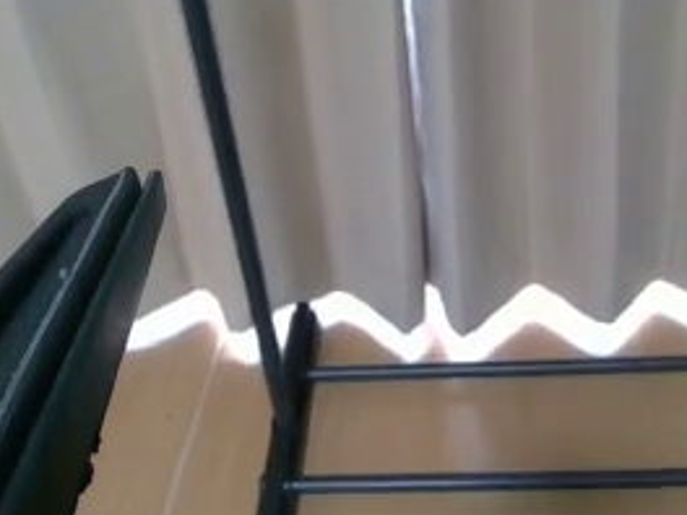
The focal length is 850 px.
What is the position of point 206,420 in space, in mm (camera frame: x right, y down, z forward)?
(-173, 206, 1122)

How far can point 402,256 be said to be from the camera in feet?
3.527

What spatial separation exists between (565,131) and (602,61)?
10.2cm

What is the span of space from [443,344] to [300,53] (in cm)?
43.0

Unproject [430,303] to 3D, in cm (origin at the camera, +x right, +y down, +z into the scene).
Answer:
(11.8, 5.9, 115.3)

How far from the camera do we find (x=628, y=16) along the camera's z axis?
2.783 ft

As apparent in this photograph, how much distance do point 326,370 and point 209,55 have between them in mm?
524

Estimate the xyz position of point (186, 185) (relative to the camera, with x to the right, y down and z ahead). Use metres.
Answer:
(-0.191, -0.090, 1.065)

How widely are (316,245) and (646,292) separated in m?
0.444

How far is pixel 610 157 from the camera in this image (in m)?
0.953

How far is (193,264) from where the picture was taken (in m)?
1.166

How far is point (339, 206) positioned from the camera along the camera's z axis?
3.601 ft

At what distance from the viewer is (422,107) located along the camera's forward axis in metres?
0.929

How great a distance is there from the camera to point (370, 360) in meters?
1.159

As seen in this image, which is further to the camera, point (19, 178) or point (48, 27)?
point (19, 178)

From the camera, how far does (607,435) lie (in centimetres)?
102.5

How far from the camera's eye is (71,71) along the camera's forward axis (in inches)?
38.58

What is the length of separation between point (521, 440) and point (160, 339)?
0.525 metres

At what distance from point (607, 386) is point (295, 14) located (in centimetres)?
59.4

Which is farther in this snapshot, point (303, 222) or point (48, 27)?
point (303, 222)
